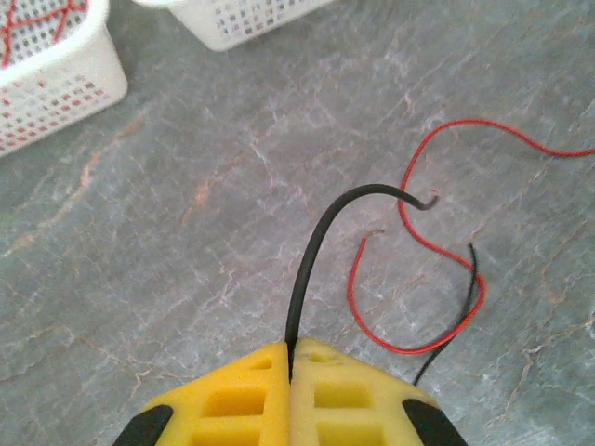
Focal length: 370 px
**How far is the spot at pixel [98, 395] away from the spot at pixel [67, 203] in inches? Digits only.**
6.5

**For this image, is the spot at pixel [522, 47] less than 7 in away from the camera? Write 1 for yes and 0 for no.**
0

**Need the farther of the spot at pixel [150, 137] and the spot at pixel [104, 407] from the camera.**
spot at pixel [150, 137]

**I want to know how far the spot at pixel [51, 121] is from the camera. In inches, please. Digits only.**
12.4

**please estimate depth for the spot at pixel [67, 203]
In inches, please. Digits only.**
12.8

